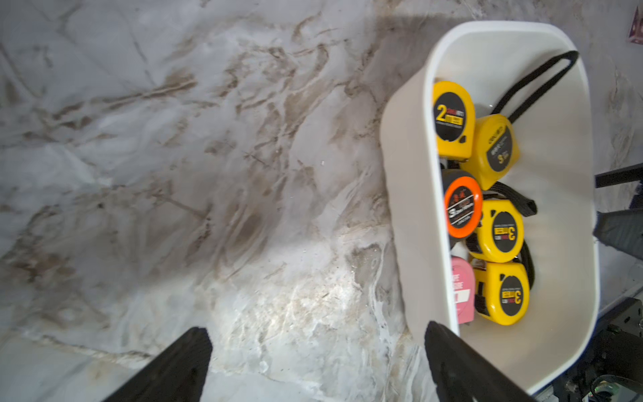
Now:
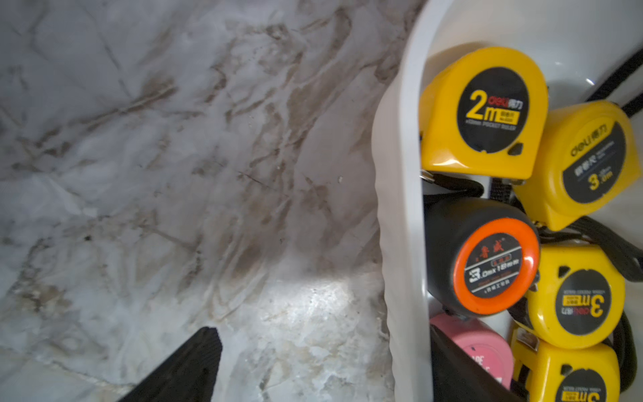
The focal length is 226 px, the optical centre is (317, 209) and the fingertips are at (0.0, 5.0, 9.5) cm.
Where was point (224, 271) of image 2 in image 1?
[230, 235]
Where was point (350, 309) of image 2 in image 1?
[331, 265]
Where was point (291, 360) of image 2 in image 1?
[286, 312]
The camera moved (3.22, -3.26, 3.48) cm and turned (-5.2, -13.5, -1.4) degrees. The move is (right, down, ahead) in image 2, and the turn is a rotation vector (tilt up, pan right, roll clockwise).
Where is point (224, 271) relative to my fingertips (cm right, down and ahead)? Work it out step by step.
Same point in image 1: (230, 235)
Lens distortion: small
Corrected for the turn = (230, 235) rotated by (5.2, 13.5, 1.4) degrees = (287, 212)
Parallax in x = 287 - 224 = 63 px
Pixels from centre = 287 - 317 = -30 px
Depth = (focal length · move right - pixels from centre · move ahead) / parallax = (226 · 3.22 - (-30) · 3.48) / 63 = (727.72 - (-104.4)) / 63 = 832.12 / 63 = 13.2 cm
Right of the camera ≈ -5.5 cm
Down from the camera ≈ 3.4 cm
From the fingertips = (right, down, depth) - fingertips = (-5.5, 3.4, 13.2) - (0.0, 5.0, 9.5) = (-5.5, -1.6, 3.7) cm
Between the fingers? no
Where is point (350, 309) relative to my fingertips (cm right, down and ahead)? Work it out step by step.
Same point in image 1: (331, 265)
Lens distortion: small
Corrected for the turn = (331, 265) rotated by (5.2, 13.5, 1.4) degrees = (384, 246)
Parallax in y = 246 - 309 = -63 px
Pixels from centre = 246 - 209 = 37 px
Depth = (focal length · move down - pixels from centre · move ahead) / parallax = (226 · (-3.26) - 37 · 3.48) / (-63) = (-736.76 - 128.76) / (-63) = -865.52 / (-63) = 13.7 cm
Right of the camera ≈ 2.0 cm
Down from the camera ≈ 5.7 cm
From the fingertips = (right, down, depth) - fingertips = (2.0, 5.7, 13.7) - (0.0, 5.0, 9.5) = (2.0, 0.7, 4.2) cm
Between the fingers? no
